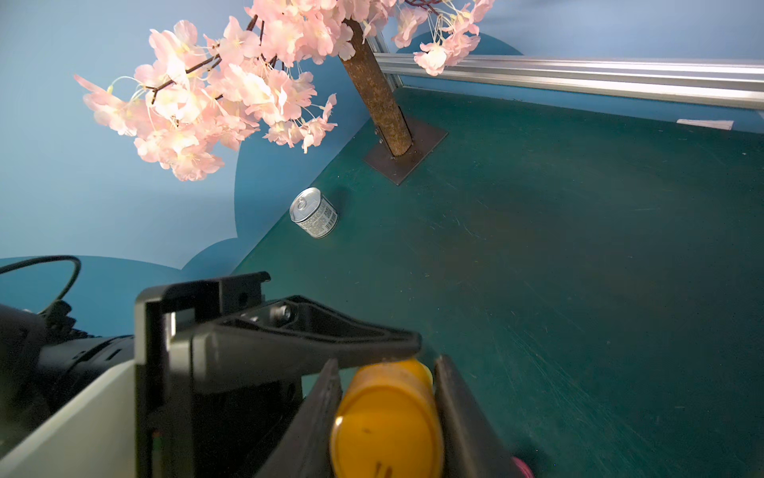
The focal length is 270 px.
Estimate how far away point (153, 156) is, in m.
0.301
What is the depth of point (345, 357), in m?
0.100
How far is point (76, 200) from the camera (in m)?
0.469
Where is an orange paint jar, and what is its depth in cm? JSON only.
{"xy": [388, 418], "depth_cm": 7.0}
